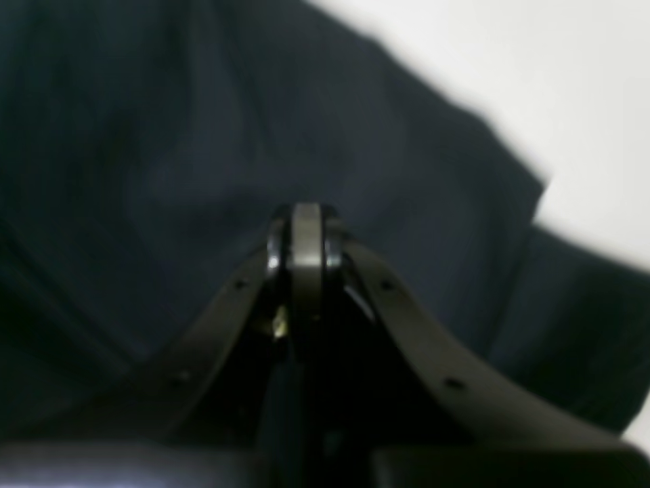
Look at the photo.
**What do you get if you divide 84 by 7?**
It comes to 12.

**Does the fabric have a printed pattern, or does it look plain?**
It looks plain, with only soft folds and creases showing.

**Give the depth of the T-shirt located at (114, 170) relative to the camera. Use centimetres.**
about 17.8 cm

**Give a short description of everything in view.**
A dark piece of cloth lies loosely spread over a pale surface. In front of it is a dark gripper with arms that slant together towards the middle of the view. The picture is rather blurry and dim.

**Does pixel (352, 268) lie farther from the camera than pixel (531, 66)? Yes or no?**
no

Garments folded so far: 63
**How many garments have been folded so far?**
So far, 63 garments have been folded.

